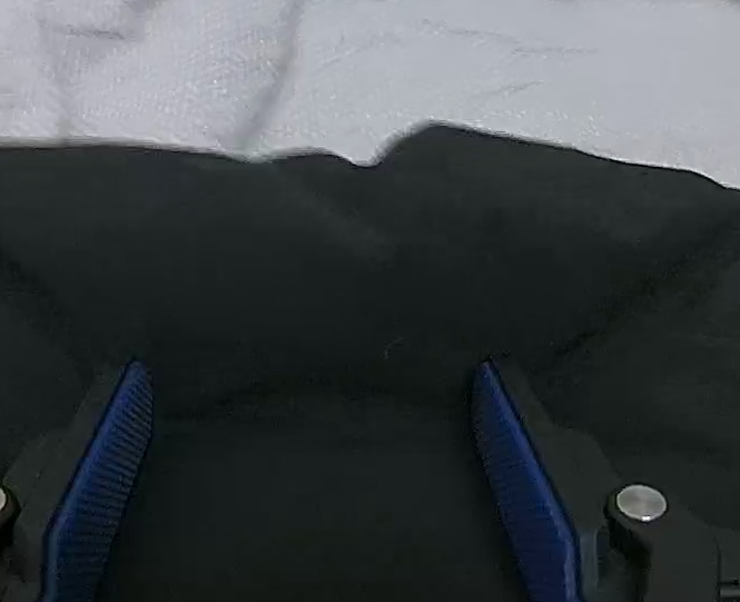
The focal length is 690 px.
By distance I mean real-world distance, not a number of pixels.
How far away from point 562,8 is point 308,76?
0.219 metres

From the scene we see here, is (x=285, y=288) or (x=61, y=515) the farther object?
(x=285, y=288)

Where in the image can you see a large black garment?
(213, 267)

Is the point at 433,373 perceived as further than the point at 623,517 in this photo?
Yes

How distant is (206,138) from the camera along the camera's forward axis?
34.3cm

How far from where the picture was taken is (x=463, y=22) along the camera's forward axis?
1.449 feet

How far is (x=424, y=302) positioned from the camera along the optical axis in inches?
5.33

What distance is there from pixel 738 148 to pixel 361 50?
0.267 m

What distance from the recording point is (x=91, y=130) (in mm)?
332

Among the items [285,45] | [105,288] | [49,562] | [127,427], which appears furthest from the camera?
[285,45]

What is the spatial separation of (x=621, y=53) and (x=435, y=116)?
174 mm

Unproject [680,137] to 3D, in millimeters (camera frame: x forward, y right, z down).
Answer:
(414, 207, -100)

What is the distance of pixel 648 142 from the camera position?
0.405m

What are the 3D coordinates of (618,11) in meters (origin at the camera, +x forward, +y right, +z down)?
(0.482, 0.200, -0.219)

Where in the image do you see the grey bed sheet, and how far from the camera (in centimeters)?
(101, 22), 36.4 centimeters

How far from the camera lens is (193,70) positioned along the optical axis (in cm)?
36.7

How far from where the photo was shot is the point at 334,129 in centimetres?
36.8

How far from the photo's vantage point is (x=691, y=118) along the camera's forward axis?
42.5 centimetres

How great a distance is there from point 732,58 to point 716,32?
0.102ft
